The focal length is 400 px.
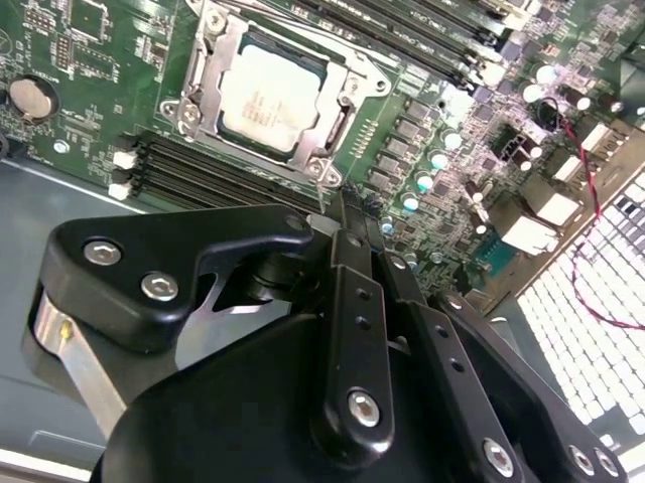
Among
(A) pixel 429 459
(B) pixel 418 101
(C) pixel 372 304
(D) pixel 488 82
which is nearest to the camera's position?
(A) pixel 429 459

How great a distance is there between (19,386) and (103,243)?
10.9 cm

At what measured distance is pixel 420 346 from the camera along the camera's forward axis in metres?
0.087

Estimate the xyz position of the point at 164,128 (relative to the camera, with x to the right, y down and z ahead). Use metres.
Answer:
(-0.083, -0.060, 0.213)

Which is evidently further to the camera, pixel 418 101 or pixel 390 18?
pixel 418 101

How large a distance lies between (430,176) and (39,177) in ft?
0.715

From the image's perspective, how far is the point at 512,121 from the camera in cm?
20.1

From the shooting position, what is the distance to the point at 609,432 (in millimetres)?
148

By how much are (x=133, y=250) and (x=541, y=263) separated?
20.4 cm

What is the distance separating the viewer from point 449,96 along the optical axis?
7.72 inches

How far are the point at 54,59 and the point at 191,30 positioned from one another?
0.240 feet

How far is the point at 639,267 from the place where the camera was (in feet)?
0.526

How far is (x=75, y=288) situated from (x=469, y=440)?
70 millimetres

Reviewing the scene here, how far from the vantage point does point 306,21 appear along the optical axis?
180 mm

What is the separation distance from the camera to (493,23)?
0.173 metres

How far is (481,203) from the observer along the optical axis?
0.228 metres

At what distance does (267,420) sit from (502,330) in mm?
186

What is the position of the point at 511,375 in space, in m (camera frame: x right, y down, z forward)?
(0.046, 0.033, 0.096)

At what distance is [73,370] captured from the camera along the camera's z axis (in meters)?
0.072

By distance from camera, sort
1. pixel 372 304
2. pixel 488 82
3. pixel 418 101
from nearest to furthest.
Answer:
pixel 372 304 → pixel 488 82 → pixel 418 101

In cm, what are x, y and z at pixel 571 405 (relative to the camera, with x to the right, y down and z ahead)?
(10.5, 7.0, 16.6)

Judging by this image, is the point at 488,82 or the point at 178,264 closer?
the point at 178,264

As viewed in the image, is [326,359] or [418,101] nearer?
[326,359]
